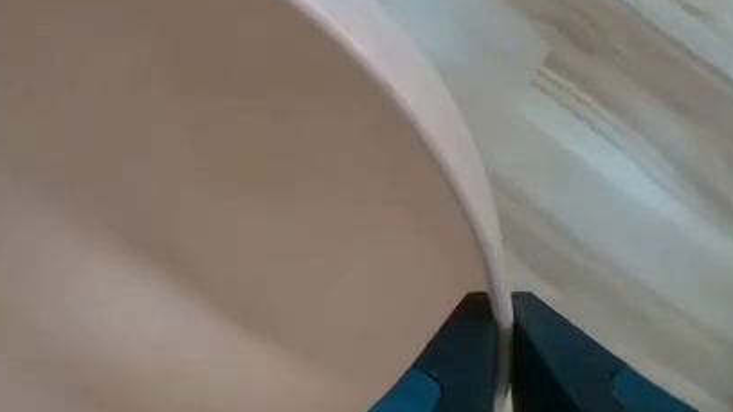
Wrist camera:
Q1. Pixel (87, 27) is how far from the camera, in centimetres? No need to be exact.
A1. Around 12 cm.

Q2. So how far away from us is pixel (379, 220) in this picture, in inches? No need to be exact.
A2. Around 5 in.

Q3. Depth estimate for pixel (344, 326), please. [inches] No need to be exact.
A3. Around 5 in.

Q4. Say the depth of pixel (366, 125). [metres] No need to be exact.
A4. Around 0.11 m.

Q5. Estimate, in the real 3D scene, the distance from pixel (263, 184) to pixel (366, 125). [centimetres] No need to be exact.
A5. Around 3 cm.

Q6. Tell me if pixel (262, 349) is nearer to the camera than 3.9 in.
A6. No.

